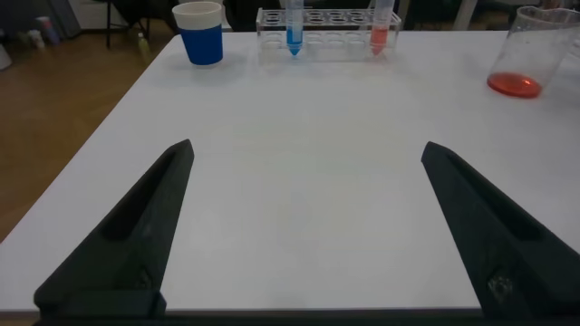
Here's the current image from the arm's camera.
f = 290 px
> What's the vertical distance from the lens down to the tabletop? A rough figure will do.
around 225 millimeters
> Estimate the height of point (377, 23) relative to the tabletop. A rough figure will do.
around 61 millimeters
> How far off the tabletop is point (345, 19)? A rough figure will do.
around 58 millimeters
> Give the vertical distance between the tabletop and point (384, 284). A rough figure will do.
around 0 millimeters
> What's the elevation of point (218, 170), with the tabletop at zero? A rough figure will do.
around 0 millimeters
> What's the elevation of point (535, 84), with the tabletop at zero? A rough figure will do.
around 24 millimeters
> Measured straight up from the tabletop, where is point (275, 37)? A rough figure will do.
around 17 millimeters
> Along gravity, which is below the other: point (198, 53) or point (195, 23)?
point (198, 53)
